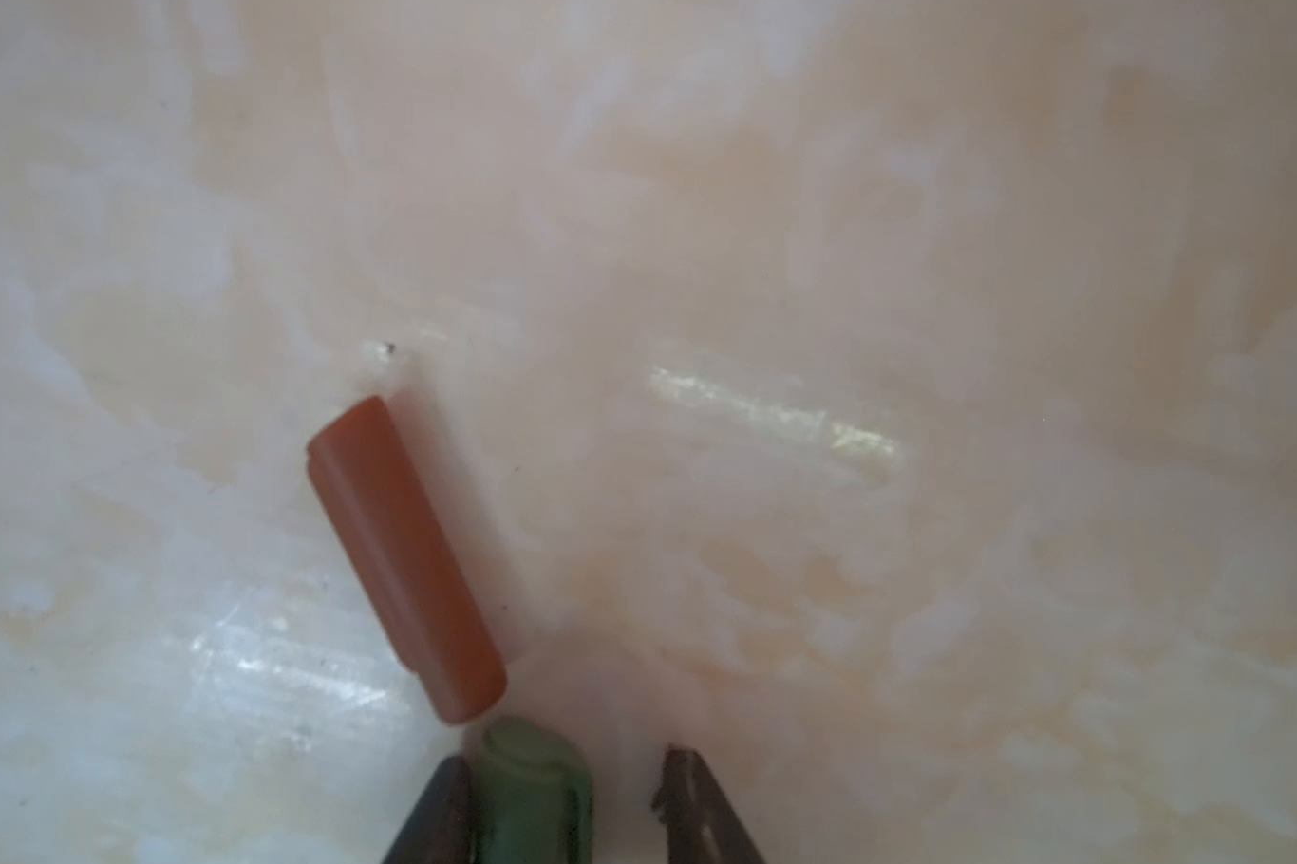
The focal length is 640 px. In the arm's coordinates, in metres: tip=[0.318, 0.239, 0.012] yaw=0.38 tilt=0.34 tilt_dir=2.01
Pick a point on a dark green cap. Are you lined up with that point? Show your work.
Dark green cap: at (528, 849)
Where the gripper would land: (564, 795)
Error right in the picture ≈ -0.005 m
Error up in the picture ≈ -0.004 m
Picture right, in the arm's axes = (cos(yaw), sin(yaw)) = (cos(0.38), sin(0.38)) = (0.929, 0.371)
Picture up, in the arm's axes = (-sin(yaw), cos(yaw)) = (-0.371, 0.929)
Move = error right * picture right + error up * picture up = -0.005 * (0.929, 0.371) + (-0.004) * (-0.371, 0.929) = (-0.003, -0.006) m
Goal = tip + move = (0.318, 0.239) + (-0.003, -0.006) = (0.315, 0.233) m
Distance to move = sqrt((-0.003)^2 + (-0.006)^2) = 0.007 m
Lined up (within 0.02 m)? 0.007 < 0.02, so yes
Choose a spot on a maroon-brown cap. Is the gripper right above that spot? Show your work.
Maroon-brown cap: at (404, 564)
Where the gripper would land: (564, 795)
Error right in the picture ≈ -0.022 m
Error up in the picture ≈ 0.035 m
Picture right, in the arm's axes = (cos(yaw), sin(yaw)) = (cos(0.38), sin(0.38)) = (0.929, 0.371)
Picture up, in the arm's axes = (-sin(yaw), cos(yaw)) = (-0.371, 0.929)
Move = error right * picture right + error up * picture up = -0.022 * (0.929, 0.371) + 0.035 * (-0.371, 0.929) = (-0.033, 0.024) m
Goal = tip + move = (0.318, 0.239) + (-0.033, 0.024) = (0.285, 0.263) m
Distance to move = sqrt((-0.033)^2 + 0.024^2) = 0.041 m
Lined up (within 0.02 m)? 0.041 >= 0.02, so no
